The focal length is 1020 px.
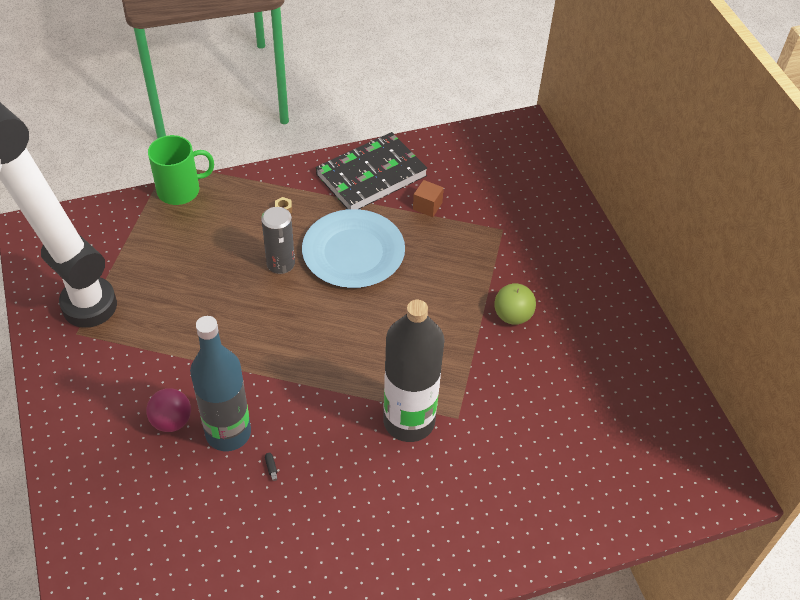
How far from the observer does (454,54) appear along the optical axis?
341.8 cm

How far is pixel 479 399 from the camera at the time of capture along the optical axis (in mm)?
1743

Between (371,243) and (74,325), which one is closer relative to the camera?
(74,325)

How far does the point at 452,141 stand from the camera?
212.9cm

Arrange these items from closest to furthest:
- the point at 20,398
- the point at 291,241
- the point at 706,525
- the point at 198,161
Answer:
the point at 706,525 → the point at 20,398 → the point at 291,241 → the point at 198,161

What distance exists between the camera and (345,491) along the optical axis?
1.629 m

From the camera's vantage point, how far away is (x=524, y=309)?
70.65 inches

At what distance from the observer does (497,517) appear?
1.610 metres

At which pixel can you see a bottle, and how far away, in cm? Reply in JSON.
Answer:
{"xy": [412, 374], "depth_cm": 152.7}

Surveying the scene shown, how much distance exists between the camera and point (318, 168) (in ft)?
6.682

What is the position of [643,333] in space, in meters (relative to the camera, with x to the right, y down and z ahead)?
(0.440, 0.061, 1.839)

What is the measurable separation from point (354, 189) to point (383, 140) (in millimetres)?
151

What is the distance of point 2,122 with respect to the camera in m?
1.401

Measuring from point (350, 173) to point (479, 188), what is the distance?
26.1cm

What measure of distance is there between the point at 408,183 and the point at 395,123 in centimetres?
120.1

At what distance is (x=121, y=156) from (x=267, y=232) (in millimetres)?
1442

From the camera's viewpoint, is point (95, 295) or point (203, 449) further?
point (95, 295)

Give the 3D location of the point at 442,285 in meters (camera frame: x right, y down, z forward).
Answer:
(0.079, -0.027, 1.892)
